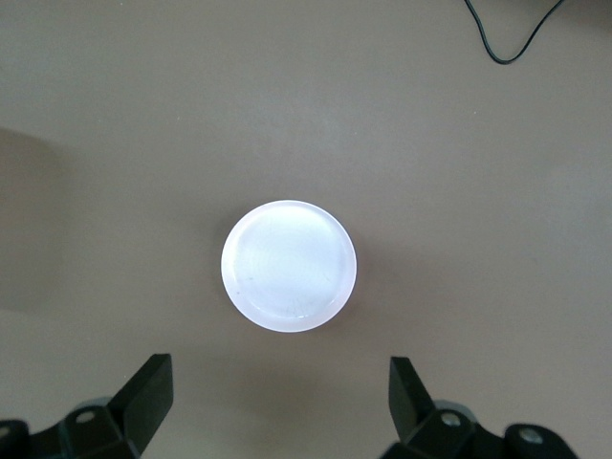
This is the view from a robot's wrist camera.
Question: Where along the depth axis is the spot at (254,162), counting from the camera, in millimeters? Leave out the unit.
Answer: 505

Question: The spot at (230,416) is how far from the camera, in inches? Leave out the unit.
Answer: 22.0

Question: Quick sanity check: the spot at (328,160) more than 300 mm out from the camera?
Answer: yes

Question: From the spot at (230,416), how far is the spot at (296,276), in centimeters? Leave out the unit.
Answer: 24.2

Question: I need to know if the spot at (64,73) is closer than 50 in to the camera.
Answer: yes

